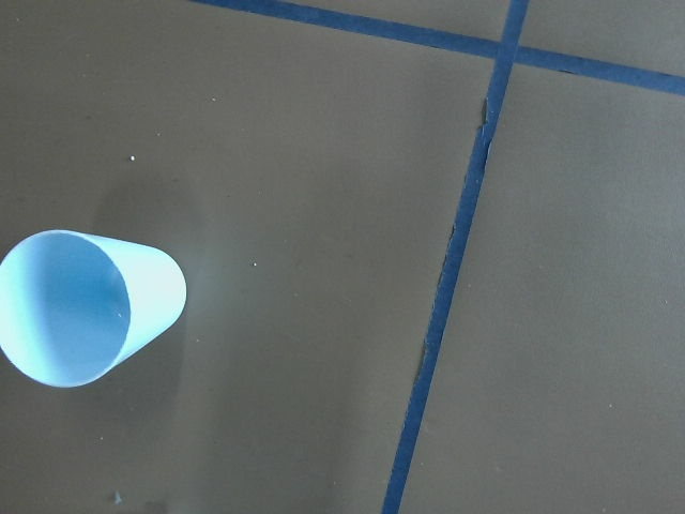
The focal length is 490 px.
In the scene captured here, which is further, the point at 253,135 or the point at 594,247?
the point at 253,135

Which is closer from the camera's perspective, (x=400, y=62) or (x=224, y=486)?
(x=400, y=62)

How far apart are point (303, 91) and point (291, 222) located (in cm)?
8.0

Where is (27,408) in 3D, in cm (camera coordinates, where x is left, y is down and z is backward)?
(21.5, 10.4, -33.4)

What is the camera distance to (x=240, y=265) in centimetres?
31.2

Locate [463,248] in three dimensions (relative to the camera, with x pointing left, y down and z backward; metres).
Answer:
(-0.071, -0.004, -0.294)

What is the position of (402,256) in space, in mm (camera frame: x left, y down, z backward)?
(-36, 1, -299)

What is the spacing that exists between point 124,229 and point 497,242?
0.769 feet

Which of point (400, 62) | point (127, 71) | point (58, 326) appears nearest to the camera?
point (58, 326)

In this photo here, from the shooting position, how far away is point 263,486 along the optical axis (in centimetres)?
31.6

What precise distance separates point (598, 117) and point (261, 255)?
8.42 inches

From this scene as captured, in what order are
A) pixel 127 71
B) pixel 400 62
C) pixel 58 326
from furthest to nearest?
pixel 127 71 > pixel 400 62 > pixel 58 326

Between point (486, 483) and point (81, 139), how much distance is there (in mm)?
334

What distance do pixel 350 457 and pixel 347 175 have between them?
17.5 cm

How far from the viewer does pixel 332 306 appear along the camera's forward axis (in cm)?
30.6

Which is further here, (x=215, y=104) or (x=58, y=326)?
(x=215, y=104)

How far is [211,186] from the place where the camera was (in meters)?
0.312

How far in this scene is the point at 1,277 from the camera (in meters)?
0.241

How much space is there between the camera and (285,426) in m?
0.313

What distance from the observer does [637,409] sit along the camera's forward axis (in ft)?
0.940

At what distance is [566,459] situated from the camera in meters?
0.293

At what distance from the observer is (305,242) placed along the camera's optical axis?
0.306 metres

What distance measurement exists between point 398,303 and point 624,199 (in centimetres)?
14.2
